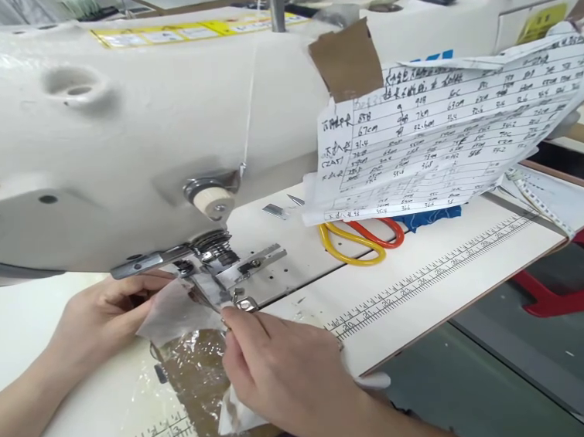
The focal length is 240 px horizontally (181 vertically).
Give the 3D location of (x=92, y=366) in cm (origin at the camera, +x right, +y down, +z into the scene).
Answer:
(-16.1, 15.9, 18.2)

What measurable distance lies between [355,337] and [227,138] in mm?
240

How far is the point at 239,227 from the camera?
313 millimetres

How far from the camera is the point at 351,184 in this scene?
164 mm

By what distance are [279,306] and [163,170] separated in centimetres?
21.2

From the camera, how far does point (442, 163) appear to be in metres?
0.191

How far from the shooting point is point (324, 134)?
11.6 centimetres

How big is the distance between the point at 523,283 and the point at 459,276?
927 millimetres

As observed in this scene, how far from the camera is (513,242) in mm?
282

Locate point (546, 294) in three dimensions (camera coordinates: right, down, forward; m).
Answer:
(0.900, 0.355, 0.835)

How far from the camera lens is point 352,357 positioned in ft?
0.675

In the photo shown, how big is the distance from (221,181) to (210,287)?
7.73 inches

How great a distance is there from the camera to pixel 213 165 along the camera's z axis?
0.330ft

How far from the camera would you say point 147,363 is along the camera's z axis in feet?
0.690

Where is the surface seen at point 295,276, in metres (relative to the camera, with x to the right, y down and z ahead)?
(0.004, 0.085, 0.265)

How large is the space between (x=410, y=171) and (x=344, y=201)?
5.6 cm

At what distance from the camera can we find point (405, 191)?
0.687ft
